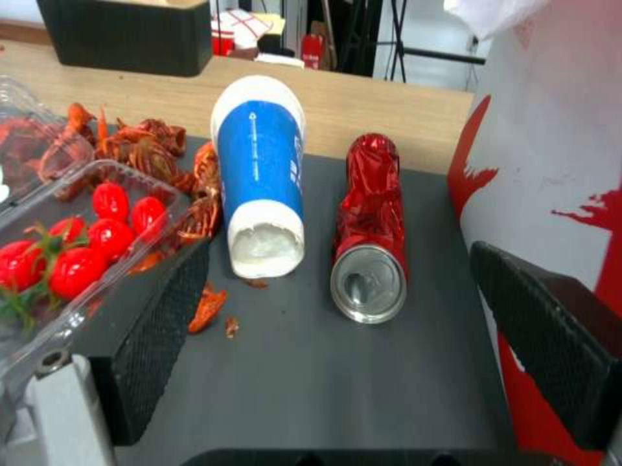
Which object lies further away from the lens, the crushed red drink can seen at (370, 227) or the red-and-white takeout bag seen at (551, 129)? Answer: crushed red drink can
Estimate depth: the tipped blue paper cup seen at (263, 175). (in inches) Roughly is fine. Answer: 9
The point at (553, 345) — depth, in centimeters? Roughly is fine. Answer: 8
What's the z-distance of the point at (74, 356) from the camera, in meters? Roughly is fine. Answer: 0.07
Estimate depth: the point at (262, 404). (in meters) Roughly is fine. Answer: 0.20
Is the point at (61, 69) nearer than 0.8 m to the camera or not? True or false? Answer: true
